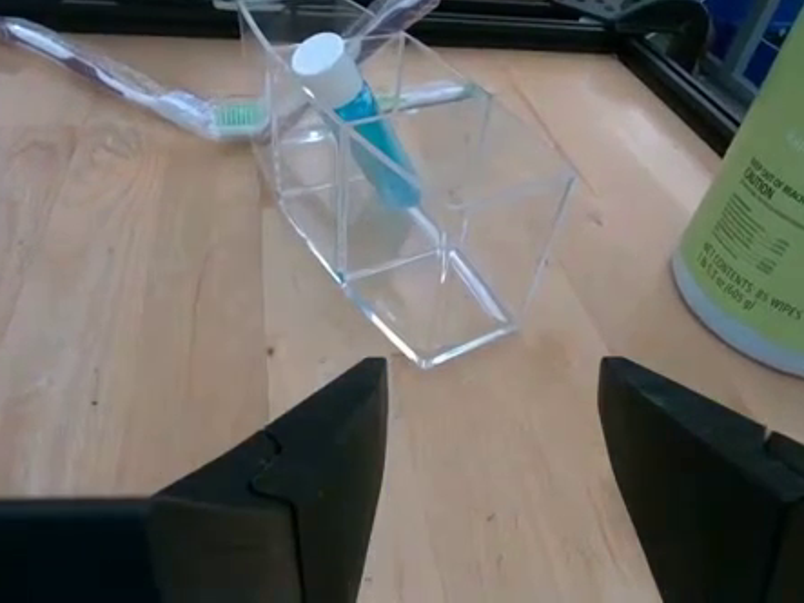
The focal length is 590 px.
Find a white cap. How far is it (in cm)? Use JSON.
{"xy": [327, 69], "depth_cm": 23.3}
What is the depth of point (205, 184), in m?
0.298
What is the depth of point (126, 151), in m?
0.310
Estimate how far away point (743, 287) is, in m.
0.242
